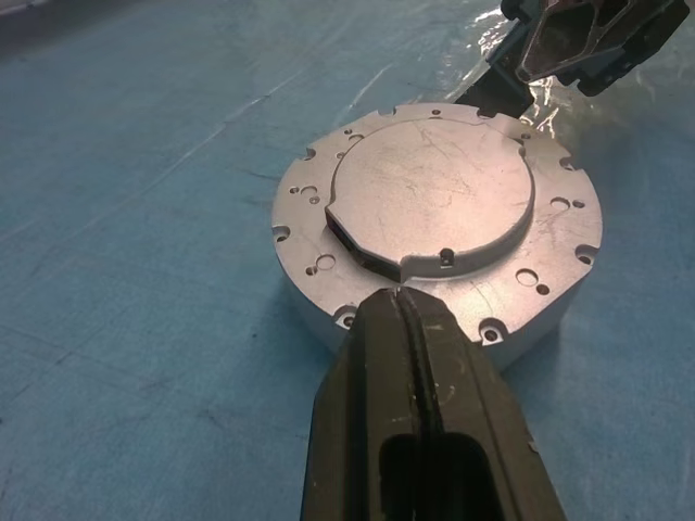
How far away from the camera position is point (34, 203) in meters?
0.22

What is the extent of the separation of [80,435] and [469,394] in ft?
0.40

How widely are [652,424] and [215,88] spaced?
0.30 meters

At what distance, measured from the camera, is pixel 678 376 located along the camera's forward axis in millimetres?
122

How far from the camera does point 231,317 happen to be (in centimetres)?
15.0

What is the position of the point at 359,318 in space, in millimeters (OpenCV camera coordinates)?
(2, 11, 84)

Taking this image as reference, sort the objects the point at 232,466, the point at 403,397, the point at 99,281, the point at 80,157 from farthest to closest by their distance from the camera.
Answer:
the point at 80,157, the point at 99,281, the point at 232,466, the point at 403,397

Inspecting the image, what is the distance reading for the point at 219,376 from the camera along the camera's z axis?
0.14 m

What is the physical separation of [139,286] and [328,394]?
5.06 inches

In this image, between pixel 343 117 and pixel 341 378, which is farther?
pixel 343 117

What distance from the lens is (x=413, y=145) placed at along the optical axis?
0.13 meters

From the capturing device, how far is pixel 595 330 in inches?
5.30

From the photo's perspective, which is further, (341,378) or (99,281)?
(99,281)

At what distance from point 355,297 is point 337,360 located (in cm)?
3.5

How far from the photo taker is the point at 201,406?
128mm

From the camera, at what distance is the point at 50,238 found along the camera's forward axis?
0.20 meters

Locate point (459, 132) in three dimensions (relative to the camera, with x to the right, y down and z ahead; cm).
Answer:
(3.5, -4.2, 13.6)
